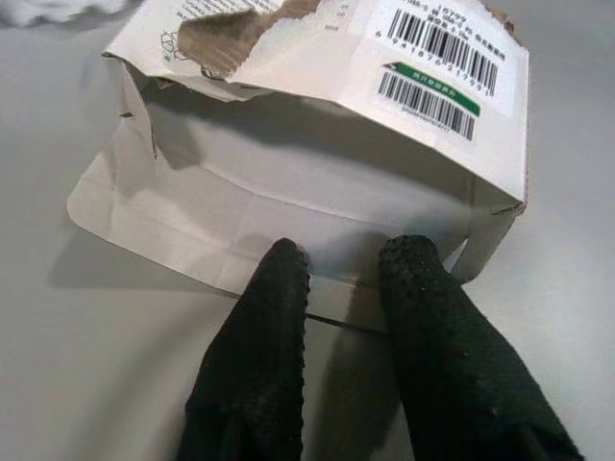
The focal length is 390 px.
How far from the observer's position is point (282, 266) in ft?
0.287

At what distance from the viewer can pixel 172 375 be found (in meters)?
0.090

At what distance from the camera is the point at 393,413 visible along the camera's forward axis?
0.086 metres

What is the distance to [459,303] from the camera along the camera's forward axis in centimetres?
6.8

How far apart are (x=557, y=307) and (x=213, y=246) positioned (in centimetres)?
9.3

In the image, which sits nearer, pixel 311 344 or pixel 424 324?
pixel 424 324

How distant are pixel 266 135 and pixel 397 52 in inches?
1.58

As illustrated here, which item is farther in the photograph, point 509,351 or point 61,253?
point 61,253

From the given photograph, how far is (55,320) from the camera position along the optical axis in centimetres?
9.6

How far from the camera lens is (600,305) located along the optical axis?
0.331 ft

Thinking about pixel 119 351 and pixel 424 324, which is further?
pixel 119 351

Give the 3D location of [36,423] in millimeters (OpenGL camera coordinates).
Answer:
(-60, -41, -85)

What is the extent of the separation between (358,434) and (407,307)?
0.032 metres

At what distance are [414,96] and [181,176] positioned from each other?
68 millimetres

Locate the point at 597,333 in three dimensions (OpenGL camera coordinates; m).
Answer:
(0.071, -0.025, -0.097)

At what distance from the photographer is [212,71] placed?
96 millimetres

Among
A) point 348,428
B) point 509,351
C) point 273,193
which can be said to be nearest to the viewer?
point 509,351

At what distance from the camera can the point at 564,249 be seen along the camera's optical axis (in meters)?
0.108

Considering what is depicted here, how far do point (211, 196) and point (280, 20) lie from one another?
0.051 meters

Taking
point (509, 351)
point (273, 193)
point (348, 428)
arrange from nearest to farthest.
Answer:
point (509, 351) → point (348, 428) → point (273, 193)

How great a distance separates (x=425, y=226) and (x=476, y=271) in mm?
20

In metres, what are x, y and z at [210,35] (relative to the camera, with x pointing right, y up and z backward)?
(-0.026, 0.051, -0.099)

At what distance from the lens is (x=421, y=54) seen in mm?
98
